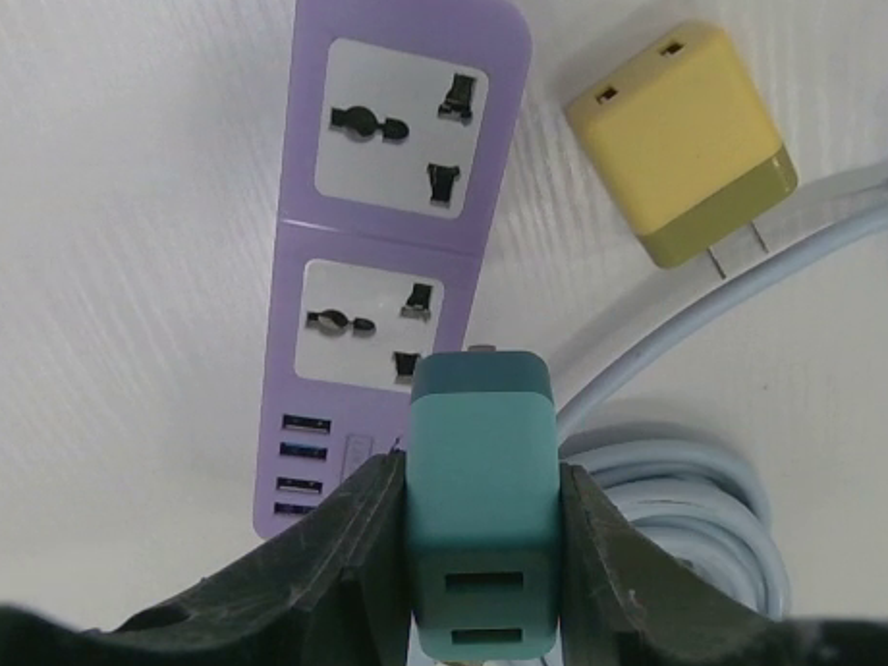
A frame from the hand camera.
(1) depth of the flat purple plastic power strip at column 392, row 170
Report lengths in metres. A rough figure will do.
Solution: 0.17 metres
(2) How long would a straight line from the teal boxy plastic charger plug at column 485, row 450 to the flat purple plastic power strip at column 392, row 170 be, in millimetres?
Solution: 76 millimetres
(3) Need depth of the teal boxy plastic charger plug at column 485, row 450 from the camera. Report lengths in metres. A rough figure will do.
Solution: 0.13 metres
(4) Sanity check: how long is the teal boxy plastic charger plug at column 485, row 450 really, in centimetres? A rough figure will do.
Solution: 6 centimetres
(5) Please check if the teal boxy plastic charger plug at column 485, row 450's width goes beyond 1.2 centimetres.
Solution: yes
